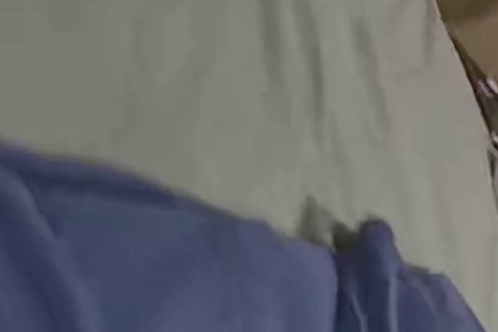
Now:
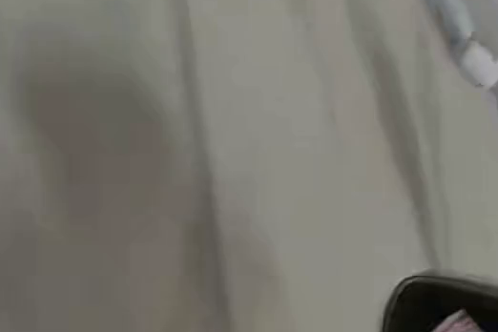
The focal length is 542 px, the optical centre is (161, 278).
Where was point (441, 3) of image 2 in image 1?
out of view
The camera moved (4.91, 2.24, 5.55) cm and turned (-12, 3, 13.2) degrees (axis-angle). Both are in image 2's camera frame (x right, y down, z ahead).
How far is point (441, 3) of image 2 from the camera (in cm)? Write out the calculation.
Same point in image 1: out of view, so can't triangulate
Depth ≈ 49.5 cm
